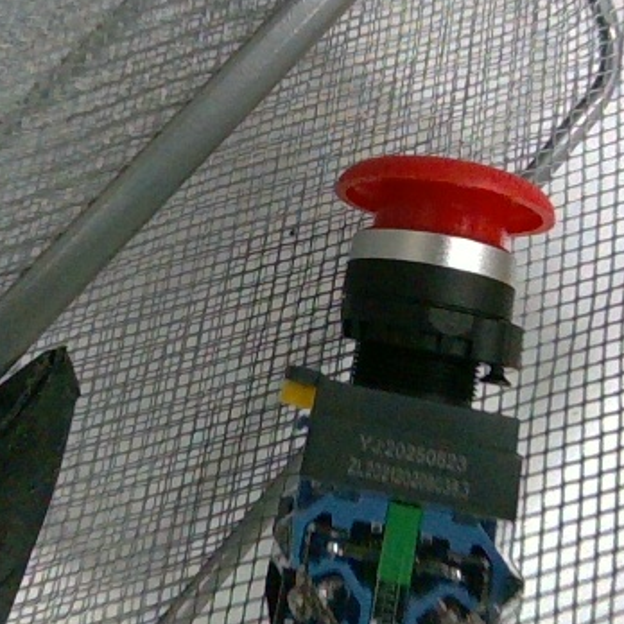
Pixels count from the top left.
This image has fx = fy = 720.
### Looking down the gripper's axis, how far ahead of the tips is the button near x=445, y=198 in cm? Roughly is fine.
2 centimetres

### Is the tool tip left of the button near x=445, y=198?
yes

